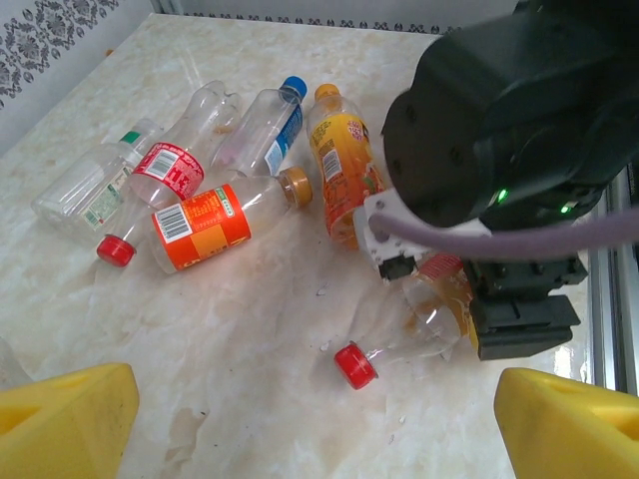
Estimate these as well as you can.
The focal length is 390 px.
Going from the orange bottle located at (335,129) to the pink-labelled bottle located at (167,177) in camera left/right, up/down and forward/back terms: 16.6 cm left, 4.7 cm down and 0.1 cm back.
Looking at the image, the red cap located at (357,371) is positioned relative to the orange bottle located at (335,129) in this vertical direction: down.
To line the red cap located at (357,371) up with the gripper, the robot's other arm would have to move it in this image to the left.
